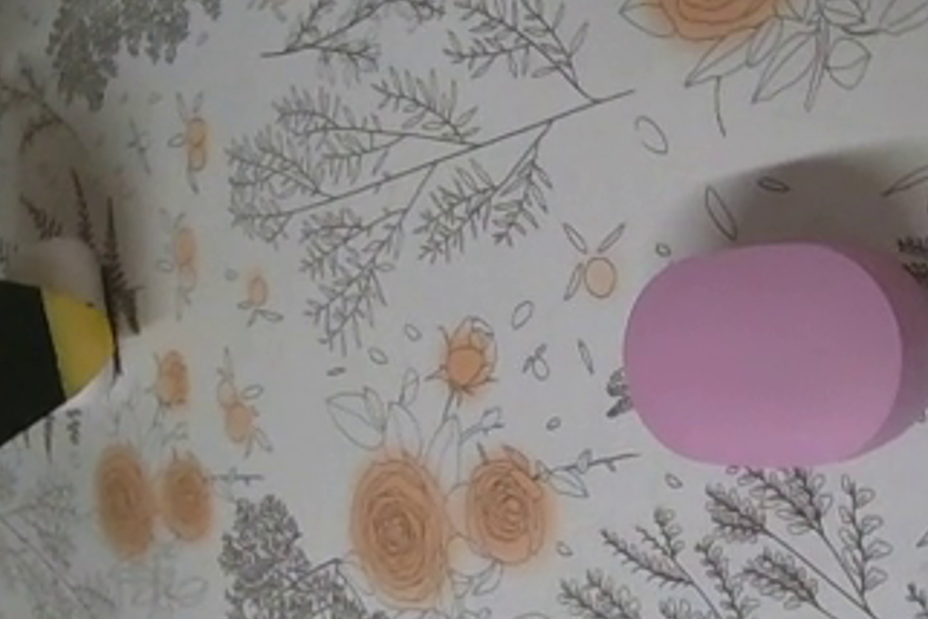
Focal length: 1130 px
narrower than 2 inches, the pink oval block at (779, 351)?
yes
